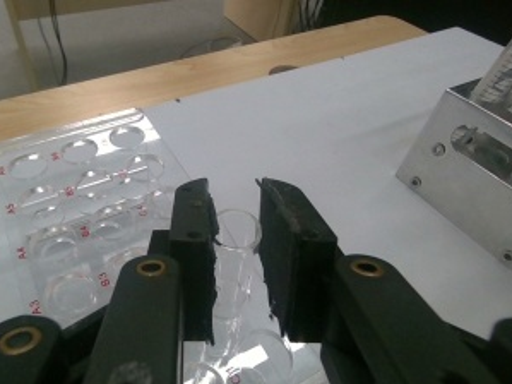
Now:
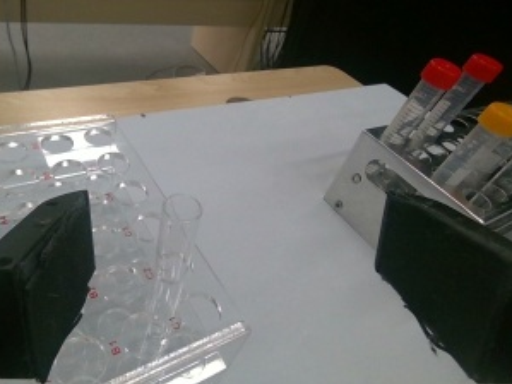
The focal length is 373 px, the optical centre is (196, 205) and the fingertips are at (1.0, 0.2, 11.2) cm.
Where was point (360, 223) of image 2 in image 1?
[446, 203]
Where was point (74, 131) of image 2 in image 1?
[98, 132]
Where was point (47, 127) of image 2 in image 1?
[68, 132]
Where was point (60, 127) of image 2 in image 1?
[83, 130]
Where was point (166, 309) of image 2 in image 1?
[223, 354]
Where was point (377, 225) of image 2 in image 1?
[471, 204]
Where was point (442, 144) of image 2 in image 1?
out of view
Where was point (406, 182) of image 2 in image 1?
[508, 148]
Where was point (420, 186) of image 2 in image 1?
out of view
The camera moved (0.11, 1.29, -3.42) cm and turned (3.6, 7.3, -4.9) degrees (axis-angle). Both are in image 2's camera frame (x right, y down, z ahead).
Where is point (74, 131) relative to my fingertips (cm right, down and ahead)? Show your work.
In image 1: (98, 132)
Lens distortion: small
Corrected for the turn = (98, 132) rotated by (-3.6, -7.3, 4.9) degrees = (53, 143)
Disparity in x = 53 - 74 = -21 px
Pixels from centre = 53 - 196 = -143 px
Depth = (focal length · move right - pixels from centre · move ahead) / disparity = (373 · 0.11 - (-143) · (-3.42)) / (-21) = (41.03 - 489.06) / (-21) = -448.03 / (-21) = 21.3 cm
Right of the camera = (x - centre x) · depth / focal length = (74 - 196) · 21.3 / 373 = -7.0 cm
Down from the camera = (y - centre y) · depth / focal length = (131 - 205) · 21.3 / 373 = -4.2 cm
Offset = (right, down, depth) - fingertips = (-7.0, -4.2, 21.3) - (1.0, 0.2, 11.2) = (-8.0, -4.4, 10.1) cm
Between the fingers? no
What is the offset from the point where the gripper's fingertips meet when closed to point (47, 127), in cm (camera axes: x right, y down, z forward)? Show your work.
In image 1: (68, 132)
Lens distortion: small
Corrected for the turn = (68, 132) rotated by (-3.6, -7.3, 4.9) degrees = (20, 140)
Disparity in x = 20 - 47 = -27 px
Pixels from centre = 20 - 196 = -176 px
Depth = (focal length · move right - pixels from centre · move ahead) / disparity = (373 · 0.11 - (-176) · (-3.42)) / (-27) = (41.03 - 601.92) / (-27) = -560.89 / (-27) = 20.8 cm
Right of the camera = (x - centre x) · depth / focal length = (47 - 196) · 20.8 / 373 = -8.3 cm
Down from the camera = (y - centre y) · depth / focal length = (127 - 205) · 20.8 / 373 = -4.3 cm
Offset = (right, down, depth) - fingertips = (-8.3, -4.3, 20.8) - (1.0, 0.2, 11.2) = (-9.3, -4.5, 9.6) cm
Between the fingers? no
